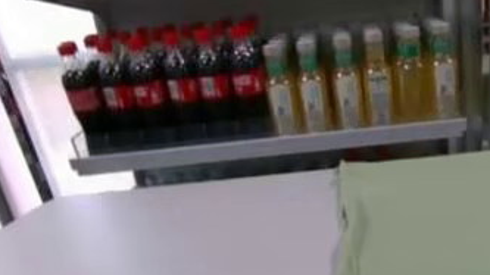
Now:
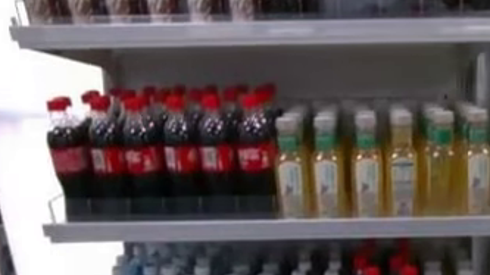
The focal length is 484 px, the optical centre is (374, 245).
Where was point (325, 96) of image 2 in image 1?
[307, 23]
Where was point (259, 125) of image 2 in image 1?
[249, 54]
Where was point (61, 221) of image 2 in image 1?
[84, 155]
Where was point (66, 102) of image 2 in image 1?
[73, 46]
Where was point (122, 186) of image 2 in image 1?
[134, 119]
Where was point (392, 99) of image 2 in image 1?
[366, 20]
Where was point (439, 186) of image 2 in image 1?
[411, 95]
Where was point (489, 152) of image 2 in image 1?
[453, 61]
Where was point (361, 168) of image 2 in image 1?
[341, 85]
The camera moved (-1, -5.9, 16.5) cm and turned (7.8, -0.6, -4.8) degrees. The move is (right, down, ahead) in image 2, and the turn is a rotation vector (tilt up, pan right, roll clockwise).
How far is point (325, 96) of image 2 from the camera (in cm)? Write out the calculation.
Match in image 1: (307, 23)
Lens distortion: small
With the camera's turn undone = (307, 23) rotated by (-7.8, 0.6, 4.8) degrees = (331, 94)
Disparity in x = 331 - 325 = 6 px, too small to triangulate
Depth by eye ~ 120.0 cm
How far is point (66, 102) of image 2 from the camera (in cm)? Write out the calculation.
Match in image 1: (73, 46)
Lens distortion: small
With the camera's turn undone = (73, 46) rotated by (-7.8, 0.6, 4.8) degrees = (108, 98)
Disparity in x = 108 - 66 = 42 px
Pixels from centre = 108 - 374 = -266 px
Depth = (focal length * move right - pixels from centre * move ahead) / disparity = (484 * (-1) - (-266) * 16.5) / 42 = (-484 - (-4389)) / 42 = 3905 / 42 = 93.0 cm
